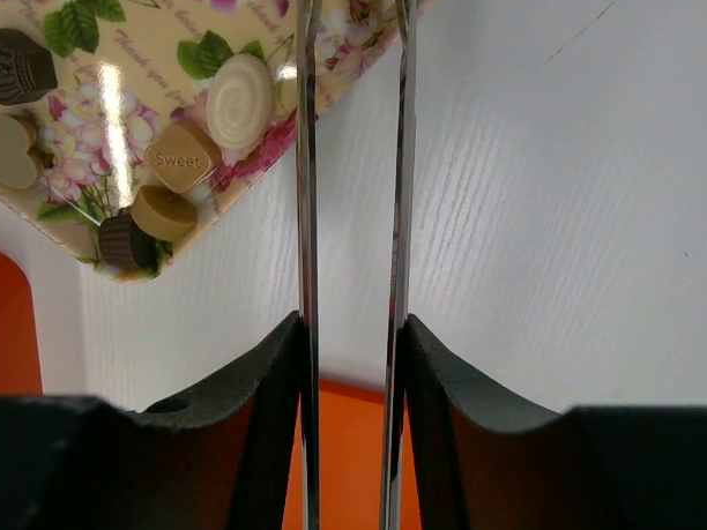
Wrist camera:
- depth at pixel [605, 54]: 0.186 meters.
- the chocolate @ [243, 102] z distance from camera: 0.178 meters.
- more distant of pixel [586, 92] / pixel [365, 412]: Pixel [365, 412].
